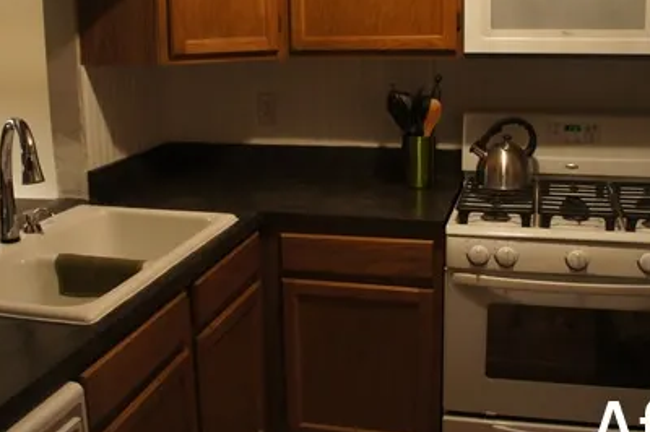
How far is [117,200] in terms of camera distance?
2415mm

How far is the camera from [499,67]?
266 cm

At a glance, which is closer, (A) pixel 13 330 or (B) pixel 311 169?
(A) pixel 13 330

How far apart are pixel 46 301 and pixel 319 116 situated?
47.2 inches

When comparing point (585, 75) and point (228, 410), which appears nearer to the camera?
point (228, 410)

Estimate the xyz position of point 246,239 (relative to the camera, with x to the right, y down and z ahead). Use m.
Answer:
(-0.21, 0.06, 2.21)

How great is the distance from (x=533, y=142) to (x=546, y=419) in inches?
33.1

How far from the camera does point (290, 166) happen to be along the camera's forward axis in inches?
113

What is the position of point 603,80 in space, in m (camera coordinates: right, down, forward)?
(0.90, -0.44, 2.59)

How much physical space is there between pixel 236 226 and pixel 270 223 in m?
0.18

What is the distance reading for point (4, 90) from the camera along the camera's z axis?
2.57 m

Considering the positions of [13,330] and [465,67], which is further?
[465,67]

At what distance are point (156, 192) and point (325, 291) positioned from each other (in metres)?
0.63

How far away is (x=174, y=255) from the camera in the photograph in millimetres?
1858

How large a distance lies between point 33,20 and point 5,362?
57.9 inches

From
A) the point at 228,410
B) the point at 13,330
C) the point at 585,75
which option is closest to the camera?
the point at 13,330

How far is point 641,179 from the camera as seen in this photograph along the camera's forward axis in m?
2.51

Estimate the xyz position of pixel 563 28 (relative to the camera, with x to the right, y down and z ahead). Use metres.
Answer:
(0.66, -0.52, 2.24)

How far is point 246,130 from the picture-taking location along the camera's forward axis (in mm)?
2927

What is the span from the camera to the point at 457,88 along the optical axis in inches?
106

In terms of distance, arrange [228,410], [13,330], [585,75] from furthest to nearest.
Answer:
[585,75]
[228,410]
[13,330]

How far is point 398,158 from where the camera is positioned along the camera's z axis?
2.78m

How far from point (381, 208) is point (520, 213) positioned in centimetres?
39
